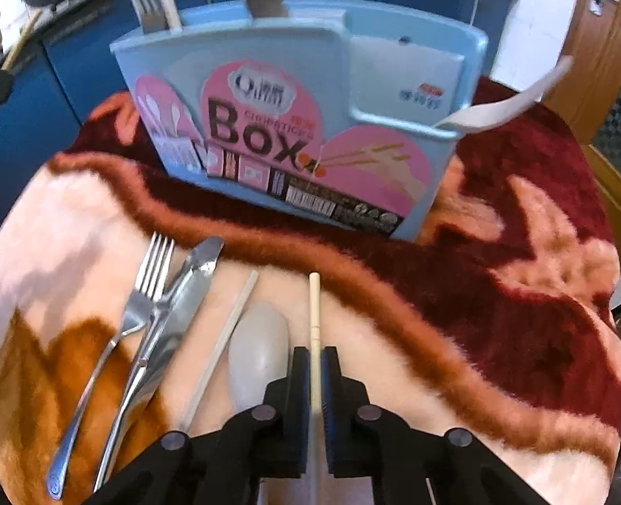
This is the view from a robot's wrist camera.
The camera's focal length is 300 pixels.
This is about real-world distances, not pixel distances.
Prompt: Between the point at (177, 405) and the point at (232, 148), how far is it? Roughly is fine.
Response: approx 5 in

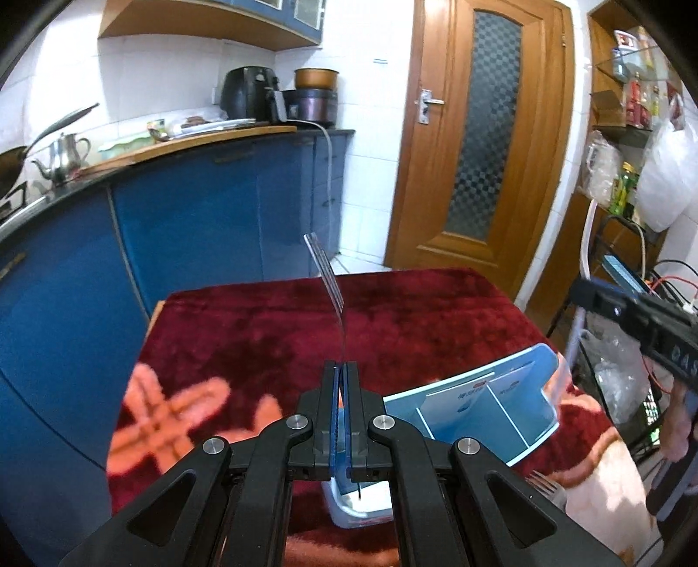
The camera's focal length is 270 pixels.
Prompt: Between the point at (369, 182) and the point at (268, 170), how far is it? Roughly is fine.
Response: approx 30 in

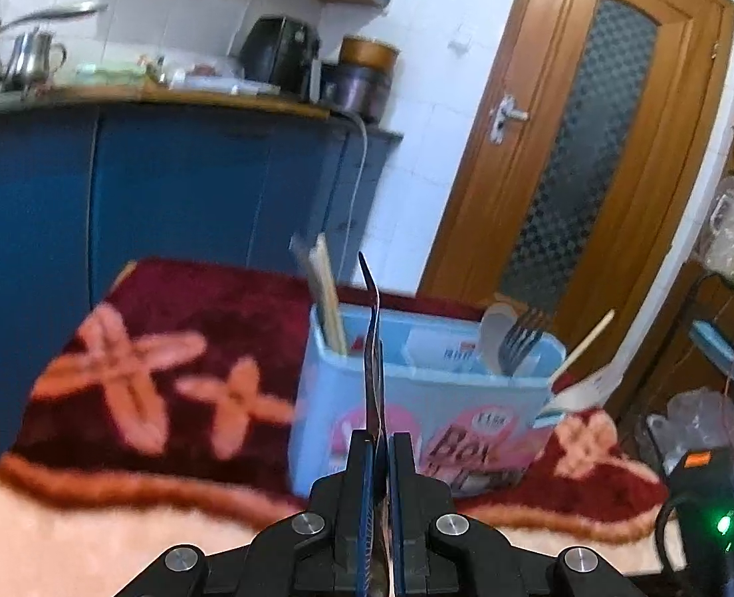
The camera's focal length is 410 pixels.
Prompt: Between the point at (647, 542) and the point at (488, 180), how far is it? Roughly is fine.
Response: approx 52 in

